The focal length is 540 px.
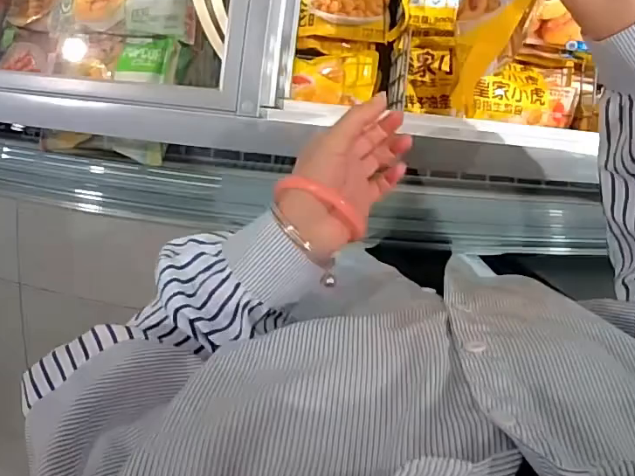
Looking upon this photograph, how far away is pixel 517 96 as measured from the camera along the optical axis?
2.564ft

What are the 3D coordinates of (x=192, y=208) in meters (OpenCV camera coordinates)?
(-0.180, -0.038, 0.763)

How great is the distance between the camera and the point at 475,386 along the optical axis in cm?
25.6

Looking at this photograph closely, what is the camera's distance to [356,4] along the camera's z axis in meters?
0.900

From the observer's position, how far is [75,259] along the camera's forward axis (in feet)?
4.879

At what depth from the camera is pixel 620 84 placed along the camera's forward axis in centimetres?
30.4

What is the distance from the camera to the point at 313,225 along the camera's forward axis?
36.4 cm

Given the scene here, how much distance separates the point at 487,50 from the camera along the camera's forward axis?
32.2 centimetres

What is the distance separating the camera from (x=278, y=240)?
1.182 feet

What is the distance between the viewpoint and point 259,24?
0.508 metres

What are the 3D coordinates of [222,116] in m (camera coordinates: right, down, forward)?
(-0.097, -0.119, 0.527)
